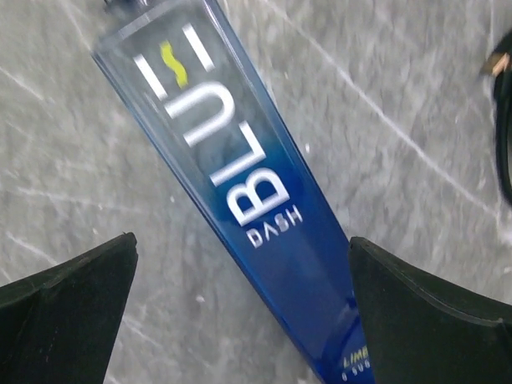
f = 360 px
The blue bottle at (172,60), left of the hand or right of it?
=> Left, as far as I can tell.
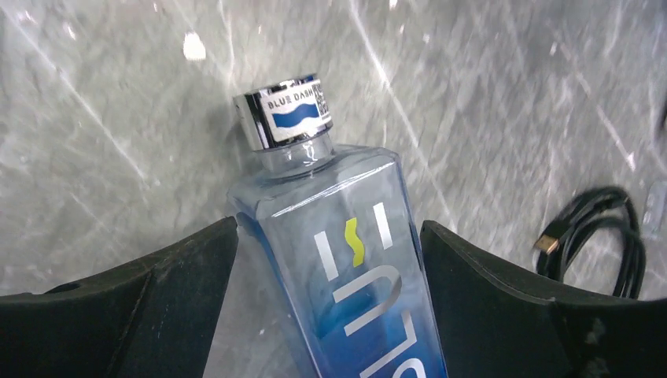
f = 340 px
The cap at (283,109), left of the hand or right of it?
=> Left, as far as I can tell.
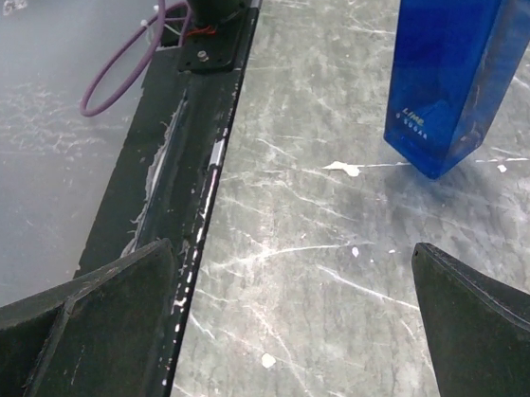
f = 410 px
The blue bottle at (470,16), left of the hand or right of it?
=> Right, as far as I can tell.
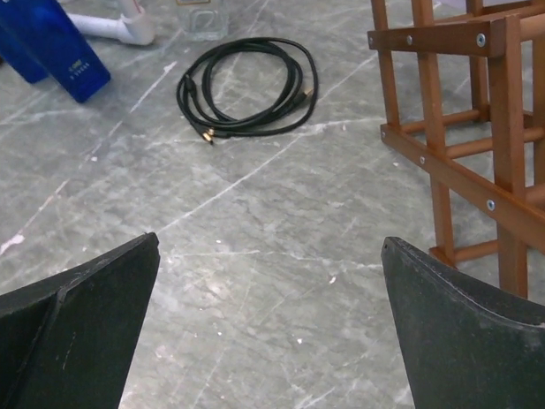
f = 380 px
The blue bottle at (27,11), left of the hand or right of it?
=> Left, as far as I can tell.
